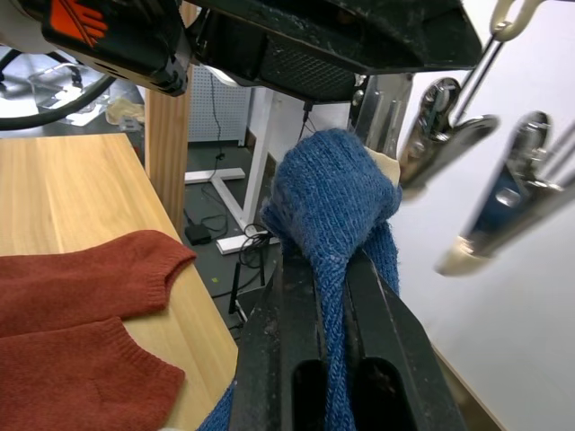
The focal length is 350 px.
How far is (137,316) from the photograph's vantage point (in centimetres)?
29.2

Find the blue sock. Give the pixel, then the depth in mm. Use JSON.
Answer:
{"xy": [338, 202], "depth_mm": 79}

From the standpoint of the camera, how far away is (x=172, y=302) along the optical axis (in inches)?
12.25

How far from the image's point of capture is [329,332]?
0.216 feet

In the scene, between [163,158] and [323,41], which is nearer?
[323,41]

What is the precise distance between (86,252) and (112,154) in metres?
0.208

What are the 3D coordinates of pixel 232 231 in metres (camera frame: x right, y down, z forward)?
(-0.216, 0.065, 1.329)

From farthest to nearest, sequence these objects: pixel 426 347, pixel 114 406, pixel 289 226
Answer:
pixel 114 406
pixel 289 226
pixel 426 347

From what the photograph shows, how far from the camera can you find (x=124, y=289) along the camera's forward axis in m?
0.301

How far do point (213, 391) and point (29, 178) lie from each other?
1.110 ft

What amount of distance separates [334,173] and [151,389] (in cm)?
23.3

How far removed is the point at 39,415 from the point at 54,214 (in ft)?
0.723

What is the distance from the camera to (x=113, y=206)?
0.400m

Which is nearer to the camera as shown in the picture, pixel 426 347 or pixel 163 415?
pixel 426 347

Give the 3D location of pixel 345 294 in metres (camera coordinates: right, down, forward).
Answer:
(0.011, 0.016, 0.069)

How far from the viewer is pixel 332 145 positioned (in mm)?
87

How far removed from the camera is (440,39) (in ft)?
0.270

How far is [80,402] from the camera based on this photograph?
0.743 ft
